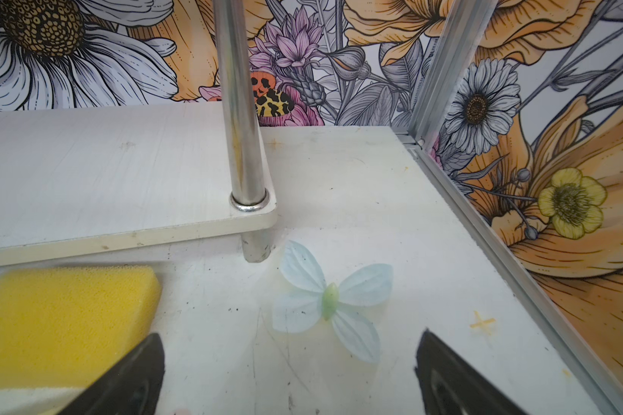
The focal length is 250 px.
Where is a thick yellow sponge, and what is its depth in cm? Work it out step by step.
Position in the image: (52, 325)
Edges: (45, 269), (48, 386)
Span in pixels = √((48 − 45)² + (386 − 269)²) = 117 px
Physical span ≈ 8.2 cm
Depth = focal length × physical span ÷ span in pixels = 250 × 8.2 ÷ 117 = 17.5 cm
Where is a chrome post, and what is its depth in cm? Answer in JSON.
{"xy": [250, 195], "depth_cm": 19.0}
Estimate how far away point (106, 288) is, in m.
0.188
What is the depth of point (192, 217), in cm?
18.6
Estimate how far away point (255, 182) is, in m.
0.184
